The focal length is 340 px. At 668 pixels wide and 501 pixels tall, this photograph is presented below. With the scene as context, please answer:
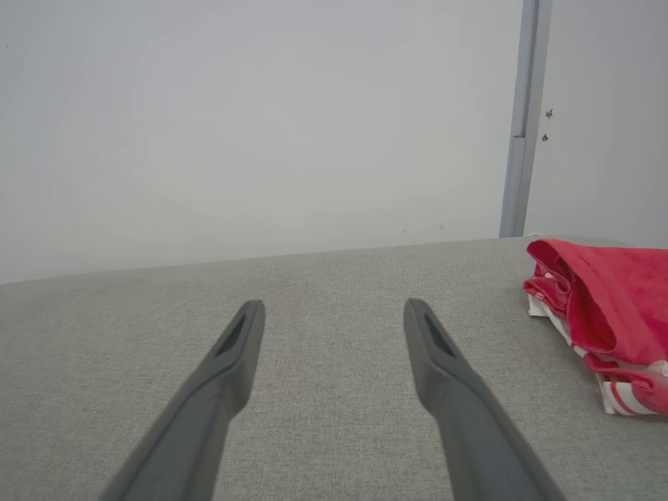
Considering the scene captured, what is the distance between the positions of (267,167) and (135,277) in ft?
0.844

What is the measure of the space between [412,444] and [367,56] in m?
0.486

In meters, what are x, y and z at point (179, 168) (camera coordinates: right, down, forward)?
(-0.250, -0.133, 0.546)

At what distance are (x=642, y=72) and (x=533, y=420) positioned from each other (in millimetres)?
585

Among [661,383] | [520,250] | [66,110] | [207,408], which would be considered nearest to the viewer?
[207,408]

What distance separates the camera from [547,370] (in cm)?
23.1

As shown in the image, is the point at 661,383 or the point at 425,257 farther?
the point at 425,257

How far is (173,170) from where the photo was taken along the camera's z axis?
548 millimetres

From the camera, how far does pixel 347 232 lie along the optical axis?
615 millimetres

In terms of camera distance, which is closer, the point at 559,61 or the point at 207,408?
the point at 207,408

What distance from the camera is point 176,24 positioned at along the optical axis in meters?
0.457

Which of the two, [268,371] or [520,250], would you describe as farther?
[520,250]

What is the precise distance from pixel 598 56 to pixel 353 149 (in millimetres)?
376

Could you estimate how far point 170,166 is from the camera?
1.786ft

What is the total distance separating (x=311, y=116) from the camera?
1.723ft

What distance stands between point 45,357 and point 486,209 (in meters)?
0.634

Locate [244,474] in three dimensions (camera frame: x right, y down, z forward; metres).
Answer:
(-0.052, 0.129, 0.195)

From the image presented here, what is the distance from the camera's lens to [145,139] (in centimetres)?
52.5

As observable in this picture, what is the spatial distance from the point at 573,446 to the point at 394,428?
9.7 centimetres

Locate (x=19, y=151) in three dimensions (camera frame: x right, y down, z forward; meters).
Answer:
(-0.505, -0.160, 0.523)

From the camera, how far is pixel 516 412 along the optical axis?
208mm

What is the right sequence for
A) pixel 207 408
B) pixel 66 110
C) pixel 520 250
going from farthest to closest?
pixel 66 110
pixel 520 250
pixel 207 408

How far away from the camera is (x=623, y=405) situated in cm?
19.5
